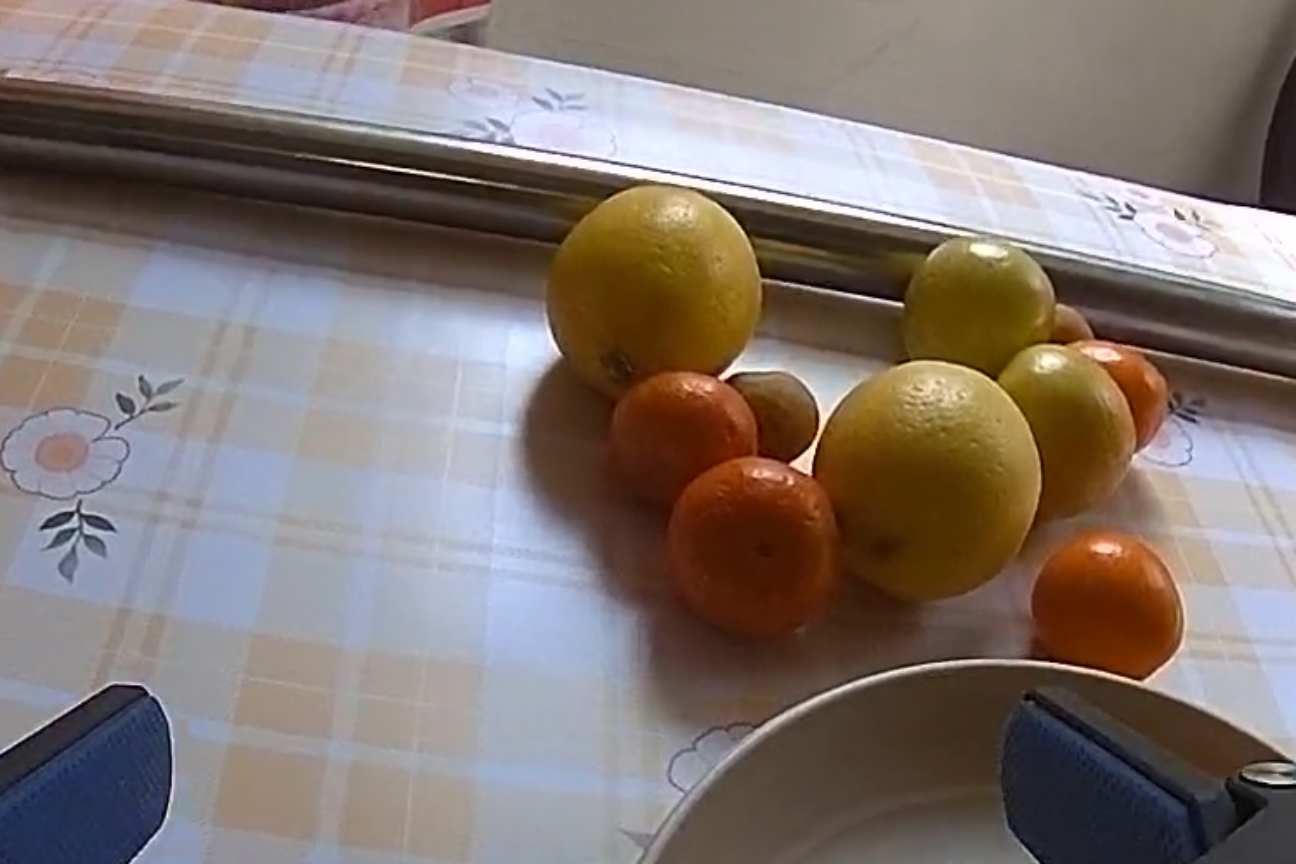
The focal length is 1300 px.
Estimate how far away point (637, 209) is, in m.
0.33
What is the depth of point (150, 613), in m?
0.27
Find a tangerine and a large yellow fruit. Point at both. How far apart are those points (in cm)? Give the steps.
Tangerine: at (755, 531), depth ≈ 28.0 cm
Large yellow fruit: at (929, 460), depth ≈ 28.6 cm
Difference in the image plane ≈ 4.3 cm
Depth difference = 28.6 - 28.0 = 0.6 cm
Straight-line distance = √(difference in the image plane² + depth difference²) = √(4.3² + 0.6²) = 4.3 cm
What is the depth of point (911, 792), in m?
0.26
